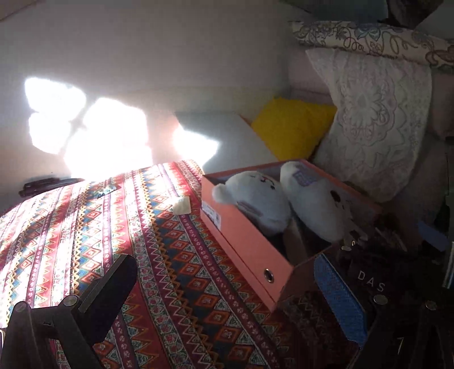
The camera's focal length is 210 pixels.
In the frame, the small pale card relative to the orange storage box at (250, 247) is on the left.
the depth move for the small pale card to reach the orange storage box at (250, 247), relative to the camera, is closer
